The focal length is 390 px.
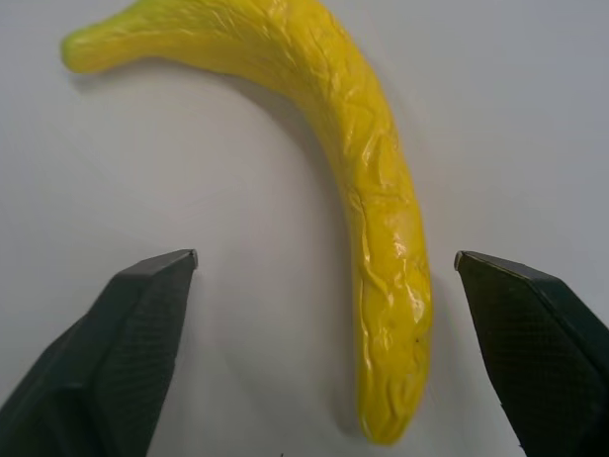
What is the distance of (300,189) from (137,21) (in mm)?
67

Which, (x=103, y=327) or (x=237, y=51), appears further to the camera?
(x=237, y=51)

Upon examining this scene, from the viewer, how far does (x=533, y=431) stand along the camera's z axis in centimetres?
7.1

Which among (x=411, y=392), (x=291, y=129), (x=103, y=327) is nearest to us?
(x=103, y=327)

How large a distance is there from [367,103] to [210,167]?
52 mm

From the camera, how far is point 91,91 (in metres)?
0.128

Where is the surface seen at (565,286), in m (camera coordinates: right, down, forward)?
(0.047, 0.010, 0.070)

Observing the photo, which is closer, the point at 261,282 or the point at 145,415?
the point at 145,415

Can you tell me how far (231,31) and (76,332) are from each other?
86 millimetres

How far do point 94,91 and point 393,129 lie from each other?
100 millimetres

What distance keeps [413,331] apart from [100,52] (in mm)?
118

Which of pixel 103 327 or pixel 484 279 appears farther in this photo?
pixel 484 279

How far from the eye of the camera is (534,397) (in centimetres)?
7.0

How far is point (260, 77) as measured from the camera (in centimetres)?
11.6

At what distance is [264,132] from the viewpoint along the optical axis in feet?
0.404

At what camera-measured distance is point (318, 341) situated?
103mm

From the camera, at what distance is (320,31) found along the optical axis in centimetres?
10.0

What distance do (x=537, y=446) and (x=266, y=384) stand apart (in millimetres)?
60

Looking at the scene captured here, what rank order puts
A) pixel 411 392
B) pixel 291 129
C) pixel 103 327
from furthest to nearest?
pixel 291 129, pixel 411 392, pixel 103 327

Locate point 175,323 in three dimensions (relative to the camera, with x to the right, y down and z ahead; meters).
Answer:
(-0.029, 0.021, 0.086)

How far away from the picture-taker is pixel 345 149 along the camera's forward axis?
95 millimetres

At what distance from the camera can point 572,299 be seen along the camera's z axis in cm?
6.8

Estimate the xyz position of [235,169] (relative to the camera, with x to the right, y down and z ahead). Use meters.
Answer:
(-0.021, -0.018, 0.119)
